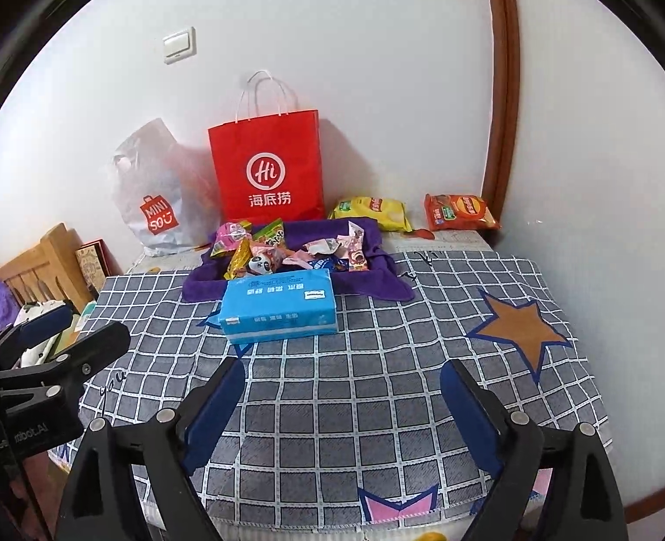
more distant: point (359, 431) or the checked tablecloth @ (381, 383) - the checked tablecloth @ (381, 383)
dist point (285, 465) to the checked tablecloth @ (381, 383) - 14.5 centimetres
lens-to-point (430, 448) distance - 22.1 centimetres
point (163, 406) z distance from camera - 26.2 centimetres
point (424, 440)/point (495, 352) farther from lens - point (495, 352)
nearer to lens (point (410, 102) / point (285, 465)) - point (285, 465)
